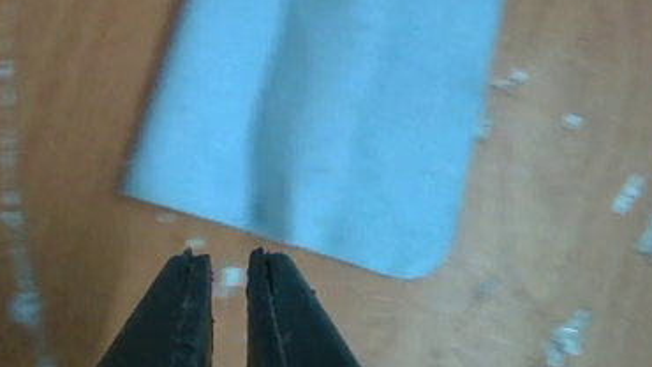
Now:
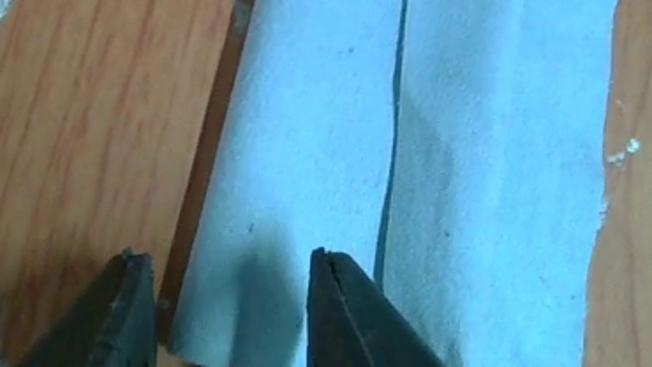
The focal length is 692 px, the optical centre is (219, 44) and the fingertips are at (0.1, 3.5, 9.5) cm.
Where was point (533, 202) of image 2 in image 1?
[420, 111]
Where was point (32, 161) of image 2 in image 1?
[41, 59]
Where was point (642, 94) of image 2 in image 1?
[529, 34]
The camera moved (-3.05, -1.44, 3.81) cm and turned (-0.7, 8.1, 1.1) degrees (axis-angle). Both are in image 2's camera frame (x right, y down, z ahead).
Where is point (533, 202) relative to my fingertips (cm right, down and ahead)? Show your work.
Match in image 1: (420, 111)
Lens distortion: small
Corrected for the turn = (420, 111) rotated by (0.7, -8.1, -1.1) degrees = (318, 98)
Disparity in x = 318 - 533 = -215 px
Pixels from centre = 318 - 219 = 99 px
Depth = (focal length × move right - pixels from centre × move ahead) / disparity = (692 × (-3.05) - 99 × 3.81) / (-215) = (-2110.6 - 377.19) / (-215) = -2487.79 / (-215) = 11.6 cm
Right of the camera = (x - centre x) × depth / focal length = (533 - 219) × 11.6 / 692 = 5.3 cm
Down from the camera = (y - centre y) × depth / focal length = (202 - 44) × 11.6 / 692 = 2.6 cm
Offset = (right, down, depth) - fingertips = (5.3, 2.6, 11.6) - (0.1, 3.5, 9.5) = (5.2, -0.9, 2.1) cm
Would closing now pinch that exact spot? no
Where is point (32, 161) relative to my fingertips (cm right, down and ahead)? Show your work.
Match in image 1: (41, 59)
Lens distortion: small
Corrected for the turn = (41, 59) rotated by (0.7, -8.1, -1.1) degrees = (-68, 56)
Disparity in y = 56 - 161 = -105 px
Pixels from centre = 56 - 44 = 12 px
Depth = (focal length × move down - pixels from centre × move ahead) / disparity = (692 × (-1.44) - 12 × 3.81) / (-105) = (-996.48 - 45.72) / (-105) = -1042.2 / (-105) = 9.9 cm
Right of the camera = (x - centre x) × depth / focal length = (32 - 219) × 9.9 / 692 = -2.7 cm
Down from the camera = (y - centre y) × depth / focal length = (161 - 44) × 9.9 / 692 = 1.7 cm
Offset = (right, down, depth) - fingertips = (-2.7, 1.7, 9.9) - (0.1, 3.5, 9.5) = (-2.8, -1.8, 0.4) cm
Would closing now pinch that exact spot? maybe
